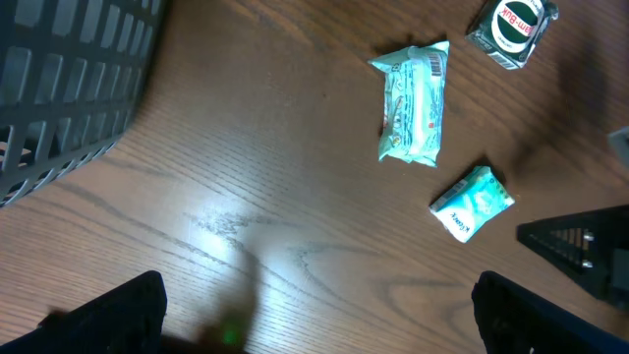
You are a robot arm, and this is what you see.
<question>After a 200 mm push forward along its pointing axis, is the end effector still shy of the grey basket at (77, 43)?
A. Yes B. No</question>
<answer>B</answer>
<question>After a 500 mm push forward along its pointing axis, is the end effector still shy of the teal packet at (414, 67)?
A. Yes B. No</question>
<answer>B</answer>
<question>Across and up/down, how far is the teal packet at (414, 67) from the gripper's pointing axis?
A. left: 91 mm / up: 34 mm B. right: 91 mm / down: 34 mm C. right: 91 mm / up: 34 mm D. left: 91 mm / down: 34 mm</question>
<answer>C</answer>
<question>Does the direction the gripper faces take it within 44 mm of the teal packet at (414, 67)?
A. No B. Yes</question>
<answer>A</answer>
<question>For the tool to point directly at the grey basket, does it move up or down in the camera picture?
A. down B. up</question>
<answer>B</answer>
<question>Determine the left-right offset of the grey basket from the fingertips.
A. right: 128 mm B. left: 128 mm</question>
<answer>B</answer>
